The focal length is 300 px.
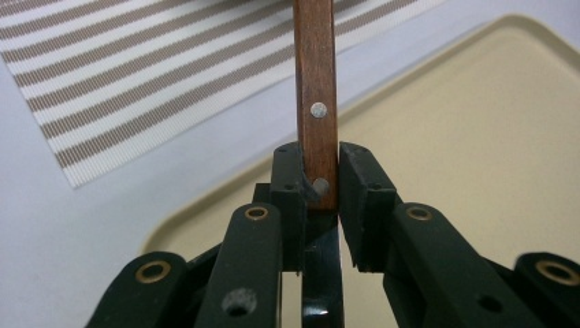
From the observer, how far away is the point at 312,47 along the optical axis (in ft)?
0.341

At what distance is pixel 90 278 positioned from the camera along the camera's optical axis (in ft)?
0.498

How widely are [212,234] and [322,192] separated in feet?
0.297

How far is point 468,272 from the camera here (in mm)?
53

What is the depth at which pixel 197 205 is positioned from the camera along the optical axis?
0.531ft

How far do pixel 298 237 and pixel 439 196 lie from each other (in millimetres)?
154

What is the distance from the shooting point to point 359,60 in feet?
0.780

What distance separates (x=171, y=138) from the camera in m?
0.189

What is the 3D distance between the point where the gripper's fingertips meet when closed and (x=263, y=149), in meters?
0.088

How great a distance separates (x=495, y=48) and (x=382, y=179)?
0.260 meters

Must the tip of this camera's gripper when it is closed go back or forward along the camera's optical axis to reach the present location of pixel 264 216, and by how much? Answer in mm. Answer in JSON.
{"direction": "back", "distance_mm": 41}

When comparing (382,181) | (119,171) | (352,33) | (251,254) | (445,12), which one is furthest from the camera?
(445,12)

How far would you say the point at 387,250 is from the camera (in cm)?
7.7

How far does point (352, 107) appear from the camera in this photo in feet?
0.664

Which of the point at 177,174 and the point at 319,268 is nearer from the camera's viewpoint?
the point at 319,268

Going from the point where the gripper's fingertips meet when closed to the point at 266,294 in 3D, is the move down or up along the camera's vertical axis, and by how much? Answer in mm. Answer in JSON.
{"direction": "down", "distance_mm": 20}

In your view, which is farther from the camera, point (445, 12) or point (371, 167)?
point (445, 12)

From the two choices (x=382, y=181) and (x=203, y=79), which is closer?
(x=382, y=181)

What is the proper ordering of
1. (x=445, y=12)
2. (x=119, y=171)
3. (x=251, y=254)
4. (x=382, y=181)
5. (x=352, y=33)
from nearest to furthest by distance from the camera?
(x=251, y=254) < (x=382, y=181) < (x=119, y=171) < (x=352, y=33) < (x=445, y=12)

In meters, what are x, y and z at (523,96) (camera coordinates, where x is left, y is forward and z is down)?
(-0.190, 0.240, -0.056)

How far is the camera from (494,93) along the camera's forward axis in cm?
23.8

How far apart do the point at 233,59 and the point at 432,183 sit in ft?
0.548

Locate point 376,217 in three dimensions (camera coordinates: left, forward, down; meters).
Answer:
(-0.022, 0.077, 0.014)

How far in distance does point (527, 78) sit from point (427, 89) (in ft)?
0.321

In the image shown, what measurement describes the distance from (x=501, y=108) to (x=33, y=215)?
323 mm

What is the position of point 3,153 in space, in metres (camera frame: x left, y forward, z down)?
(0.167, 0.172, -0.006)

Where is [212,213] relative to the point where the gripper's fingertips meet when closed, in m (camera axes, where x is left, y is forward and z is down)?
(0.054, 0.057, 0.026)
